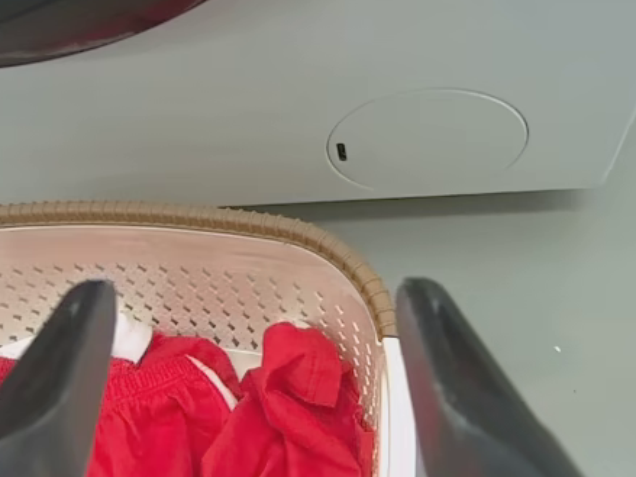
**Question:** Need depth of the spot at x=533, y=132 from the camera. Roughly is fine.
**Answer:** 40 cm.

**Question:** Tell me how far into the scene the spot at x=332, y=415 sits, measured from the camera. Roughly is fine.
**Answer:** 37 cm.

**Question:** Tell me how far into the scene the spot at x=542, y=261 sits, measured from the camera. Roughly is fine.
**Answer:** 45 cm.

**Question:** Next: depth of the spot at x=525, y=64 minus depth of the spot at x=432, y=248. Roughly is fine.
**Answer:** -12 cm.

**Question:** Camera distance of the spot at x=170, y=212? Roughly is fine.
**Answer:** 34 cm.

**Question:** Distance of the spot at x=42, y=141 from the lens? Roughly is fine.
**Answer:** 41 cm.

